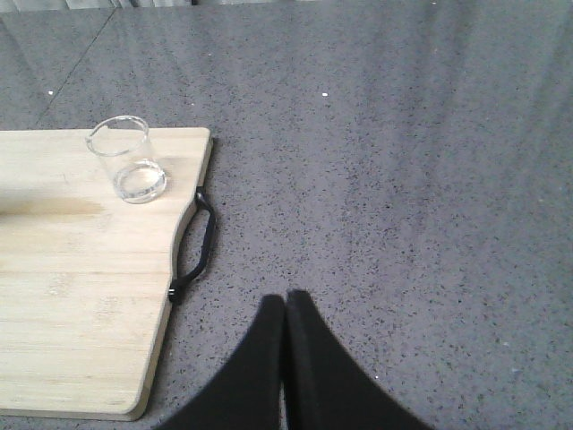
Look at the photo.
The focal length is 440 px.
Measured from the camera, the spot at pixel (448, 167) is 41.4 centimetres away.
Measured from the camera, the spot at pixel (455, 214) is 37.6 centimetres away.
Measured from the camera, the spot at pixel (5, 161) is 43.4 centimetres away.
Measured from the camera, the spot at pixel (349, 75) is 52.8 centimetres away.
